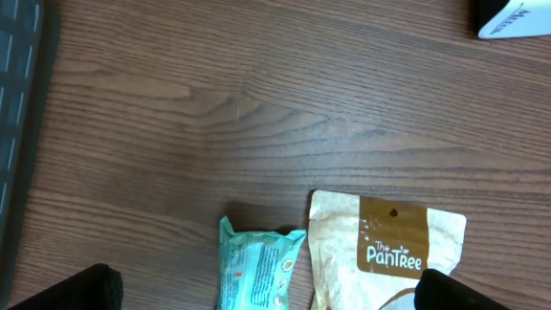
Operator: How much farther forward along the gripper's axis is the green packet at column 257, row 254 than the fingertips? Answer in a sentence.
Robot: The green packet at column 257, row 254 lies ahead of the gripper tips, along the gripper axis, by 0.139 m.
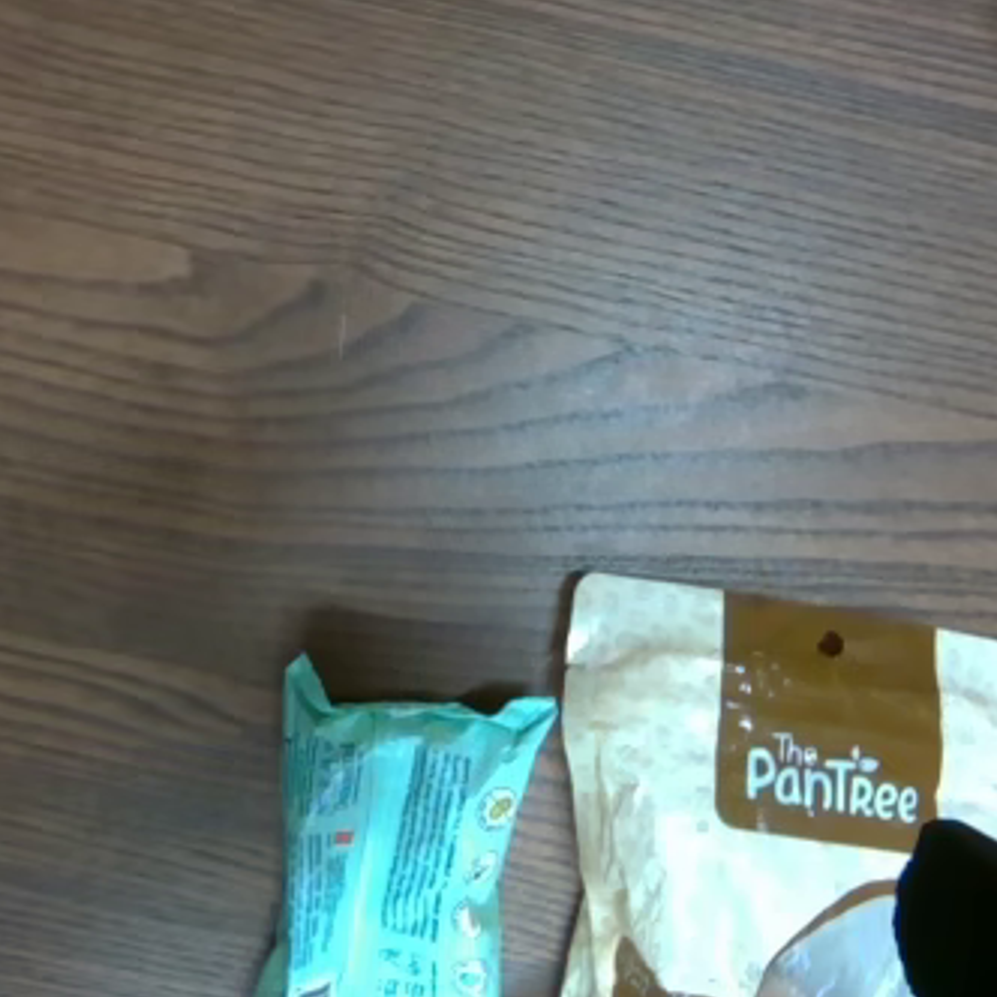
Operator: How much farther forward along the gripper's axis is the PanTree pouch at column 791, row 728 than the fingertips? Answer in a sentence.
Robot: The PanTree pouch at column 791, row 728 lies ahead of the gripper tips, along the gripper axis, by 0.151 m.
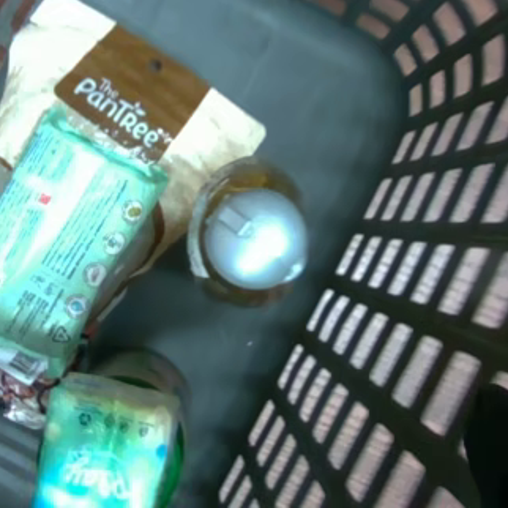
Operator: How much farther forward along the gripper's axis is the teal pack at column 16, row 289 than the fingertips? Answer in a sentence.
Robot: The teal pack at column 16, row 289 lies ahead of the gripper tips, along the gripper axis, by 0.150 m.
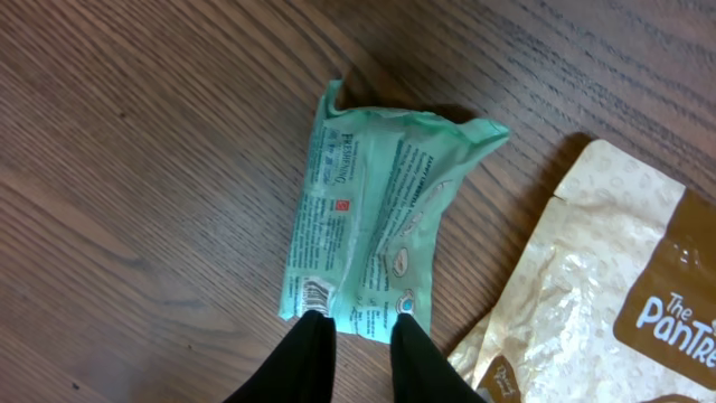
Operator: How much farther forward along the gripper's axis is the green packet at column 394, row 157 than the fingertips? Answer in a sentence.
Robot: The green packet at column 394, row 157 lies ahead of the gripper tips, along the gripper axis, by 0.057 m.
